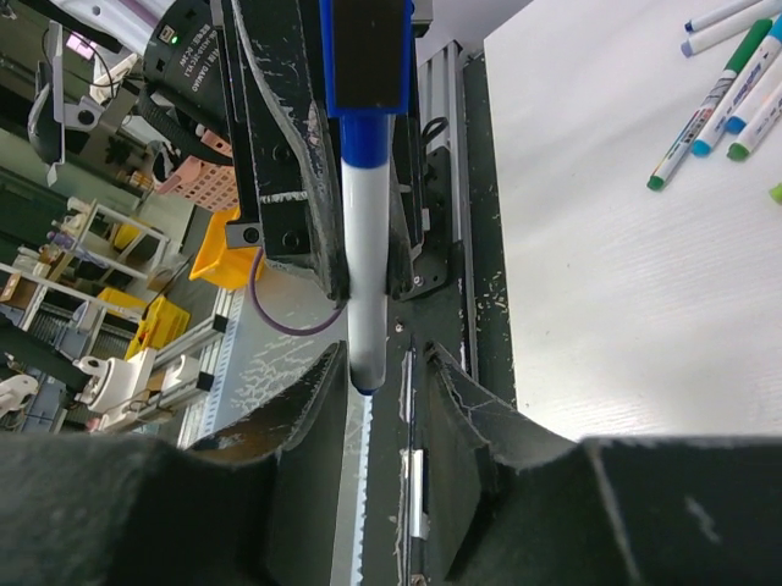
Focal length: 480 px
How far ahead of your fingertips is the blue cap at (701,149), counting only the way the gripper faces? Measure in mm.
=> Projected onto the approach axis, the distance from the fingertips to the blue cap at (701,149) comes to 215 mm.
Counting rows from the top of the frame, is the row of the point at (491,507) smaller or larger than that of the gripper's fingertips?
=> The row number is larger for the point at (491,507).
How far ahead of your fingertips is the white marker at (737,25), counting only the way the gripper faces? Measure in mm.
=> Projected onto the approach axis, the distance from the fingertips to the white marker at (737,25) comes to 305 mm.
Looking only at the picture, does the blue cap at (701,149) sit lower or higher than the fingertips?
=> The blue cap at (701,149) is higher in the picture.
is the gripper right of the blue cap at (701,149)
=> No.
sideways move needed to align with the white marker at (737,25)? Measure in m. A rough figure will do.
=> Taken left-right from the claw, the white marker at (737,25) is located 0.27 m right.
